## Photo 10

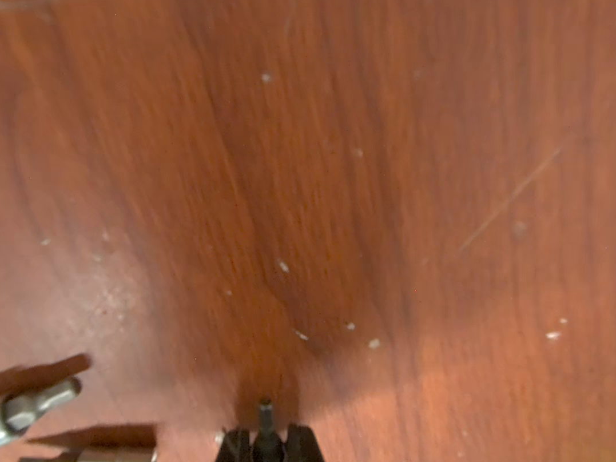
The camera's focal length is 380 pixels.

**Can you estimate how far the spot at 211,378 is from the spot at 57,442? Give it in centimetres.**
4.3 centimetres.

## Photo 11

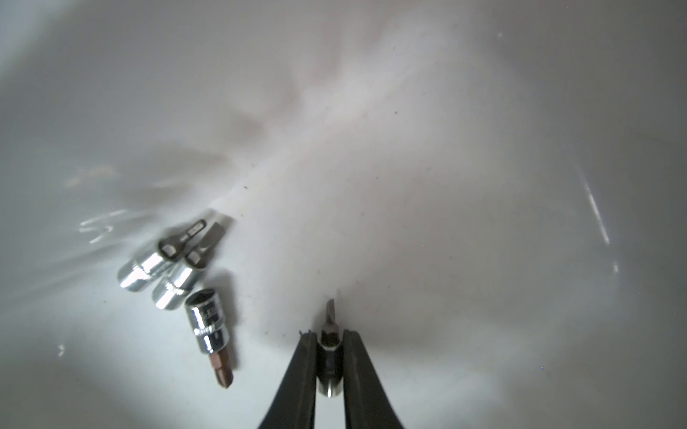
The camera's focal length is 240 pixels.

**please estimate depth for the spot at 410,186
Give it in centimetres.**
9.1 centimetres.

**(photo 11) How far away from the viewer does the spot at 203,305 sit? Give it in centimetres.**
8.8 centimetres.

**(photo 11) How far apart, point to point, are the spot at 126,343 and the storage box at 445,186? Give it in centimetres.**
14.0 centimetres.

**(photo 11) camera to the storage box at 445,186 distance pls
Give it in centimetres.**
9.1 centimetres.

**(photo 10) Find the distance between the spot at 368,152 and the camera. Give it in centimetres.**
7.2 centimetres.

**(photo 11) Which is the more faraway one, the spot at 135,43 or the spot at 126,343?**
The spot at 126,343.

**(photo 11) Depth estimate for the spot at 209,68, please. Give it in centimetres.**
7.5 centimetres.

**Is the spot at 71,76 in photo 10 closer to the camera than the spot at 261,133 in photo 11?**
Yes.

